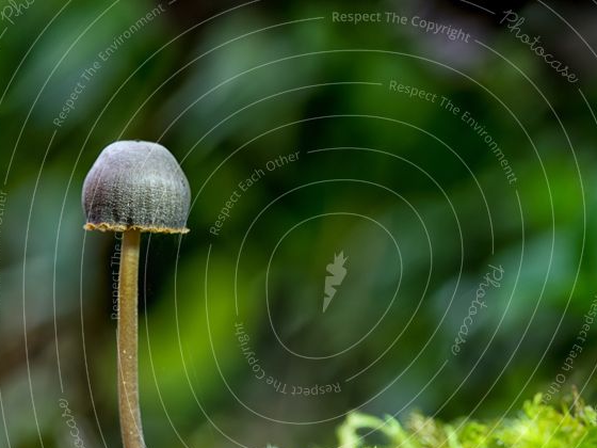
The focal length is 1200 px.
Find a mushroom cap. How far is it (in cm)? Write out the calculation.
Position in the image: (136, 190)
Edge pixels: (83, 185), (191, 195)
Size in pixels = sqrt((191 - 83)^2 + (195 - 185)^2) = 108 px
Actual size ≈ 1.5 cm
Distance = focal length * actual size / size in pixels = 1200 * 1.5 / 108 = 16.7 cm
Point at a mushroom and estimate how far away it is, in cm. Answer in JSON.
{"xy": [133, 211], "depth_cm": 16.3}
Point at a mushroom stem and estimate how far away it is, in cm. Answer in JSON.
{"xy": [130, 372], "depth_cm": 17.5}
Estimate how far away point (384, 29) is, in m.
0.204
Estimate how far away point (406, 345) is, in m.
0.208
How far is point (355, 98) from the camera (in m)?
0.205
